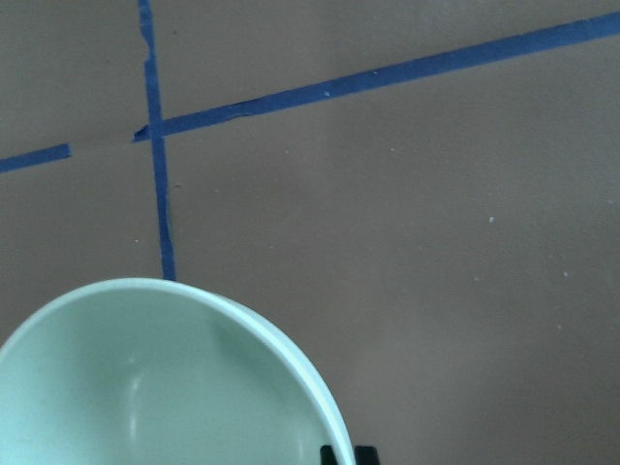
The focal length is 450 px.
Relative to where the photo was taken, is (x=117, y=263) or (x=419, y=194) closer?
(x=419, y=194)

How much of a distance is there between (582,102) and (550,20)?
1.65 inches

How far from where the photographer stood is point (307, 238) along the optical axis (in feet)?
0.820

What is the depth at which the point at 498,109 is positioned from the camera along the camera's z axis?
0.715ft

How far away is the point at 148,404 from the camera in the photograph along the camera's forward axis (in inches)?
7.55

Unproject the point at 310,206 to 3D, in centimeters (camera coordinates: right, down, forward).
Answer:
(0.0, -1.4, 24.9)

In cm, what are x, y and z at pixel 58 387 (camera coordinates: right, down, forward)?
(-10.4, 6.4, 18.3)

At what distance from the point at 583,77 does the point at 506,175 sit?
0.055 metres

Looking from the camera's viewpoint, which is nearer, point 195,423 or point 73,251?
point 195,423

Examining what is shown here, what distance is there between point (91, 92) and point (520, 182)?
0.273 meters

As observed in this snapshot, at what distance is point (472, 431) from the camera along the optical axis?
219 mm

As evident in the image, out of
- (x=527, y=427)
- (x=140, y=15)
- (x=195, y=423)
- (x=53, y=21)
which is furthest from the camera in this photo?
(x=53, y=21)

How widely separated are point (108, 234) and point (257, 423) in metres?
0.175

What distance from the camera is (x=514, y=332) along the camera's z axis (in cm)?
21.4

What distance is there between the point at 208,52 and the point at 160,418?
204 mm

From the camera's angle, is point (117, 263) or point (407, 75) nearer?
point (407, 75)

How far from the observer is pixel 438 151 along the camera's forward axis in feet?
0.745

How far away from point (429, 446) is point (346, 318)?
0.075 meters

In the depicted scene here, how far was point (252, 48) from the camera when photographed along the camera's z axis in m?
0.262

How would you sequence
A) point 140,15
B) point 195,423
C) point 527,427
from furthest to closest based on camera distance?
1. point 140,15
2. point 527,427
3. point 195,423

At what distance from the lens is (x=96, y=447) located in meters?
0.189

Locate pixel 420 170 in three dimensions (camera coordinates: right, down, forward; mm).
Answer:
(56, -31, 230)

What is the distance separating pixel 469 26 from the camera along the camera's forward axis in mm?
222
